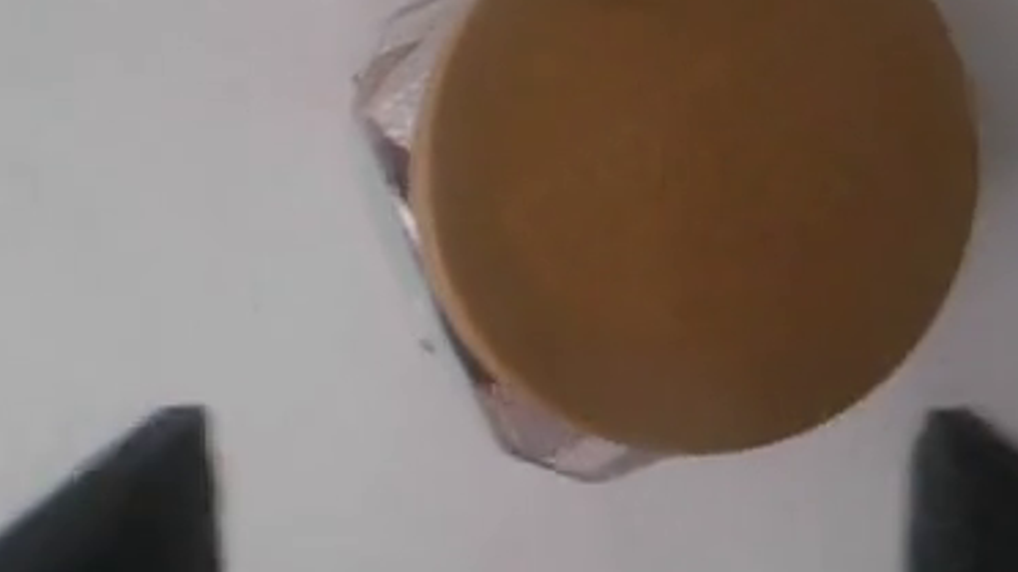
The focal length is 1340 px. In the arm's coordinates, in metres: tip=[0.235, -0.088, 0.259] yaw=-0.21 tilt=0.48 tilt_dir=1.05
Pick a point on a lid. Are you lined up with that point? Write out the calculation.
Lid: at (693, 168)
Going straight down, the gripper lands at: (414, 347)
Error right in the image ~ 0.037 m
Error up in the image ~ 0.038 m
Image right, in the arm's axes = (cos(yaw), sin(yaw)) = (cos(-0.21), sin(-0.21)) = (0.978, -0.208)
Image up, in the arm's axes = (-sin(yaw), cos(yaw)) = (0.208, 0.978)
Move = error right * image right + error up * image up = 0.037 * (0.978, -0.208) + 0.038 * (0.208, 0.978) = (0.044, 0.029) m
New position = tip + move = (0.235, -0.088) + (0.044, 0.029) = (0.279, -0.059) m
Length of the move = sqrt(0.044**2 + 0.029**2) = 0.053 m
Lined up (within 0.02 m)? 0.053 >= 0.02, so no
